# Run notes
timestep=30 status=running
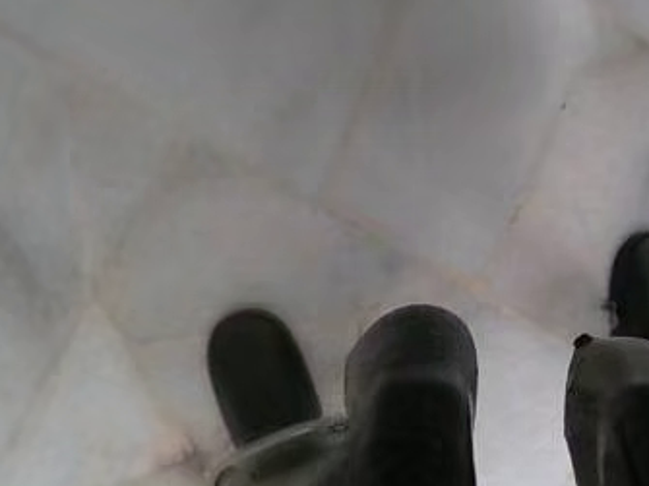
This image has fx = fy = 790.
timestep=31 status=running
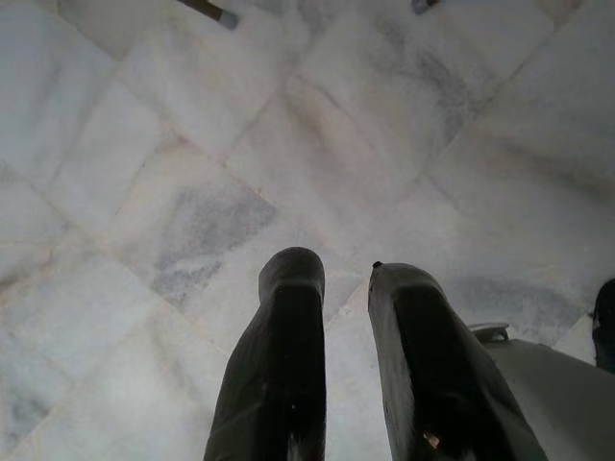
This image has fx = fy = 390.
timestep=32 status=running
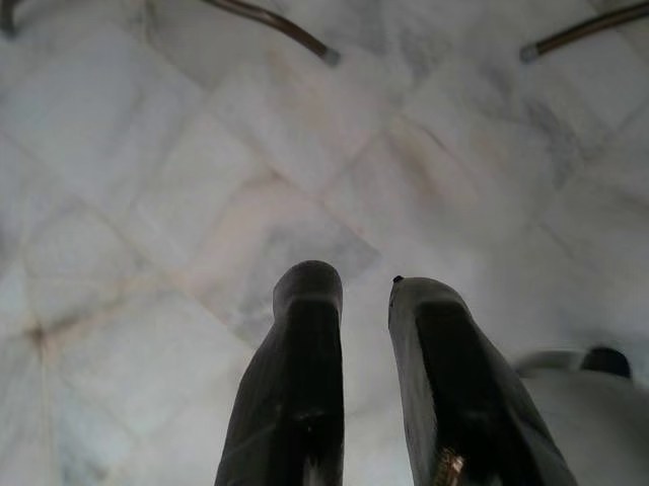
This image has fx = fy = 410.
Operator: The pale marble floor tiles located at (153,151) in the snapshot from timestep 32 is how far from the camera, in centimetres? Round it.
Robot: 75
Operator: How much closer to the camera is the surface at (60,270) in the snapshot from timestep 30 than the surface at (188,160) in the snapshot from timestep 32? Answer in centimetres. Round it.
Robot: 11
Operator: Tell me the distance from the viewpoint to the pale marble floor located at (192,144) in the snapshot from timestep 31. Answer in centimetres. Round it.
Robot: 69
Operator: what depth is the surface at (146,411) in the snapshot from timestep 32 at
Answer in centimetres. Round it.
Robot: 67
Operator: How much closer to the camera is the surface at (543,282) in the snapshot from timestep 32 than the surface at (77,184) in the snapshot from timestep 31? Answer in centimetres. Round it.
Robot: 10
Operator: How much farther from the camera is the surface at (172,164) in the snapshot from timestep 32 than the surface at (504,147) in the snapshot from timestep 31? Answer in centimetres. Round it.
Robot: 12
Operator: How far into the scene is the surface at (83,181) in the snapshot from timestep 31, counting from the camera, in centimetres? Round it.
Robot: 72
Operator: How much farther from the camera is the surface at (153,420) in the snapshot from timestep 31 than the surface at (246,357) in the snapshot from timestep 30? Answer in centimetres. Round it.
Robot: 9
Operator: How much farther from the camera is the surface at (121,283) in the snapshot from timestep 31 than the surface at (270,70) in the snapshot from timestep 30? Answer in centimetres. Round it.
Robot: 9
